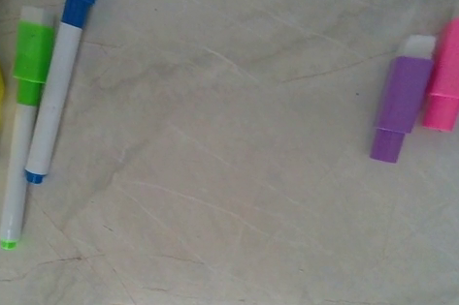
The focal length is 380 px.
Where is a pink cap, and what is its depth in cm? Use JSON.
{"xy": [457, 70], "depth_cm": 12.0}
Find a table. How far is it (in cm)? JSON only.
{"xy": [257, 200], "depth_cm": 15.6}
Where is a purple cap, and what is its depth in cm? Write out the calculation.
Location: (399, 108)
Endpoints: (382, 161), (420, 35)
Size in pixels = √((420 - 382)² + (161 - 35)²) = 132 px
Real size ≈ 4.5 cm
Distance = focal length × real size / size in pixels = 380 × 4.5 / 132 = 13.0 cm
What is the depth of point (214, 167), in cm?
15.9
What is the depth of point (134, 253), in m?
0.18
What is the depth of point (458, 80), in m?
0.12
